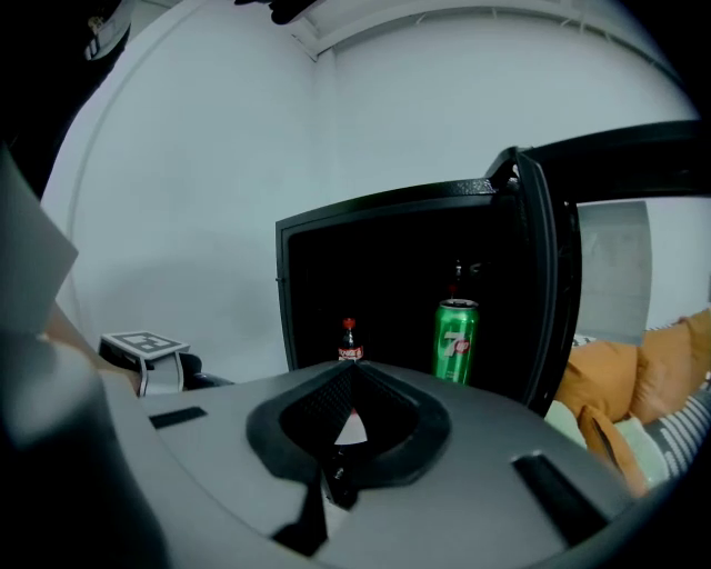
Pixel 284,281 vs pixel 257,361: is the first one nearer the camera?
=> Yes.
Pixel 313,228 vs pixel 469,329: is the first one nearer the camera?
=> No.
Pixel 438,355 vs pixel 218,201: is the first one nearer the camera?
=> Yes.
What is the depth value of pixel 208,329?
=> 0.407 m.
